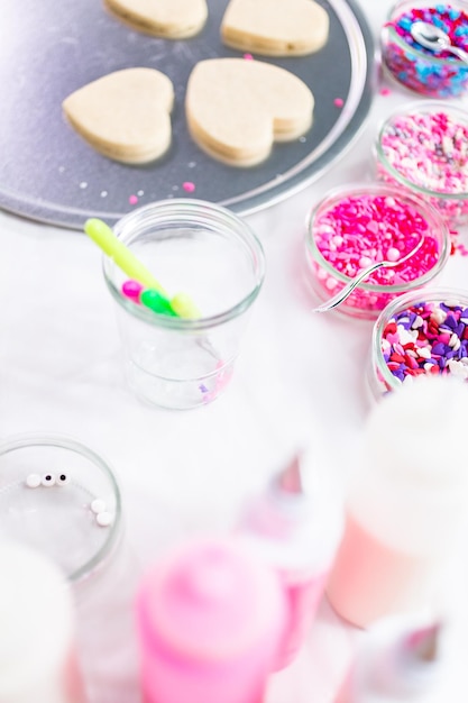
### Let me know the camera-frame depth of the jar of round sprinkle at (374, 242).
Maybe 28.3in.

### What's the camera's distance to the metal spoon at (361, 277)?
Depth: 26.9in.

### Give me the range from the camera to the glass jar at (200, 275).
27.6in, roughly.

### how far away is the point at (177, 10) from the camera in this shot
32.5in, roughly.

